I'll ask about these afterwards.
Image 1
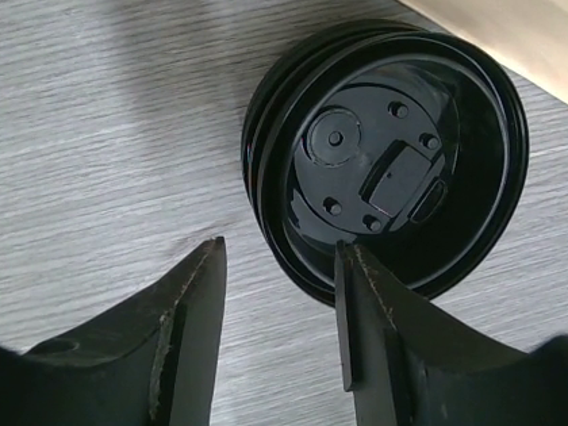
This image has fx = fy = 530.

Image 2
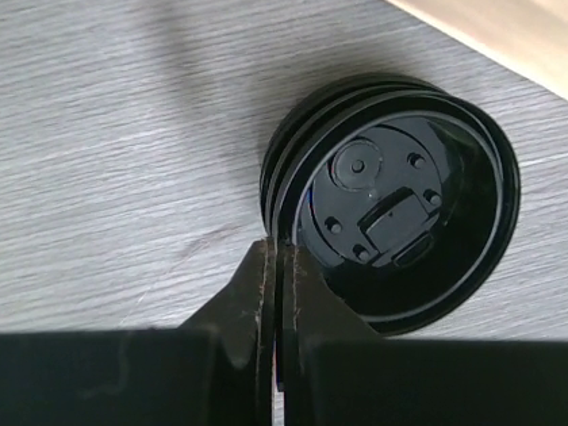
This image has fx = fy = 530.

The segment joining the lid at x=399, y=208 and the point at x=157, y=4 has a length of 11.5 cm.
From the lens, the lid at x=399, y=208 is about 19.3 cm away.
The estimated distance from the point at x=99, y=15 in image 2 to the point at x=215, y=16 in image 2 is 4.2 cm.
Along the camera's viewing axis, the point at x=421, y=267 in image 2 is 20.1 cm out.
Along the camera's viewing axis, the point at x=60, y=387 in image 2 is 3.4 cm out.
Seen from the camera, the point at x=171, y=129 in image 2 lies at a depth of 21.0 cm.
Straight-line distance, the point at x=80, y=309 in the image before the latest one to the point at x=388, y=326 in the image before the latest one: 17.4 cm.
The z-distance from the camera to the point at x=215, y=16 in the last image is 19.3 cm.
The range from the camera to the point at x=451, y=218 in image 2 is 19.8 cm.
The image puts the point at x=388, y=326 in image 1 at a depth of 8.8 cm.
